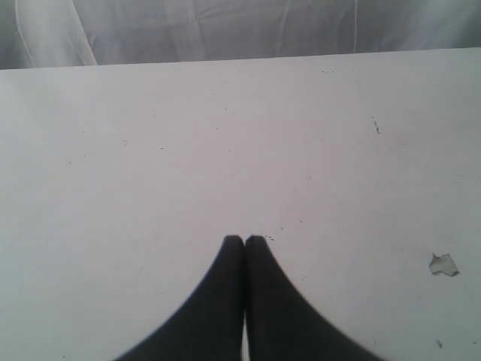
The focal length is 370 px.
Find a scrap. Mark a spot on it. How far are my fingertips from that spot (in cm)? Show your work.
Where the fingertips would meet: pixel (244, 262), depth ≈ 12.0 cm
Scrap: pixel (444, 264), depth ≈ 29.8 cm
Ahead = object depth − fingertip depth = 29.8 − 12.0 = 17.8 cm
Right of the fingertips ≈ 16.2 cm
Down from the fingertips ≈ 4.8 cm
Straight-line distance = √(ahead² + right² + down²) = √(17.8² + 16.2² + 4.8²) = 24.5 cm
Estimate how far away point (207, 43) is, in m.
0.761
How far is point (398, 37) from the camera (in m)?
0.731
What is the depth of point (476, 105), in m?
0.491
